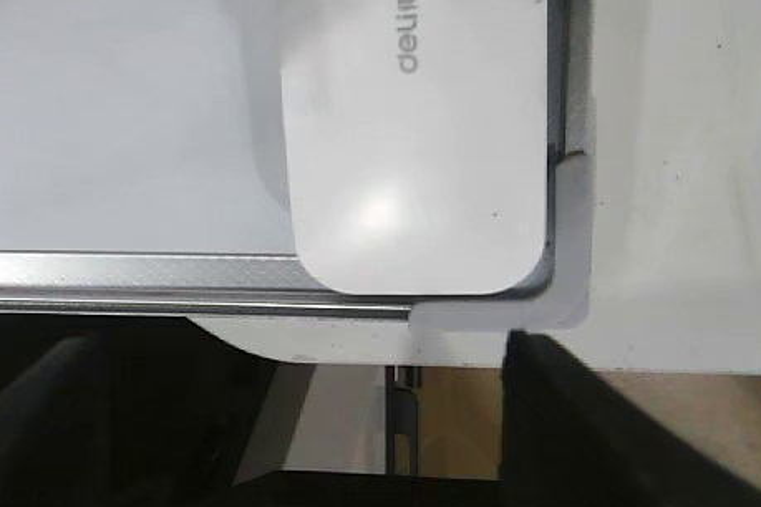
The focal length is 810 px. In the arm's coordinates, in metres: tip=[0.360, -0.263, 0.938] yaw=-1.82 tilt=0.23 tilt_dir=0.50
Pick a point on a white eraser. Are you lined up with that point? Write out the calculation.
White eraser: at (421, 83)
Where the gripper would land: (346, 239)
Gap right in the image ≈ 0.016 m
Gap up in the image ≈ 0.038 m
Image right, in the arm's axes = (cos(yaw), sin(yaw)) = (cos(-1.82), sin(-1.82)) = (-0.247, -0.969)
Image up, in the arm's axes = (-sin(yaw), cos(yaw)) = (0.969, -0.247)
Move = gap right · image right + gap up · image up = 0.016 · (-0.247, -0.969) + 0.038 · (0.969, -0.247) = (0.033, -0.025) m
New position = tip + move = (0.360, -0.263) + (0.033, -0.025) = (0.393, -0.288) m
Distance to move = √(0.033² + (-0.025)²) = 0.041 m
Lined up (within 0.02 m)? 0.041 ≥ 0.02, so no
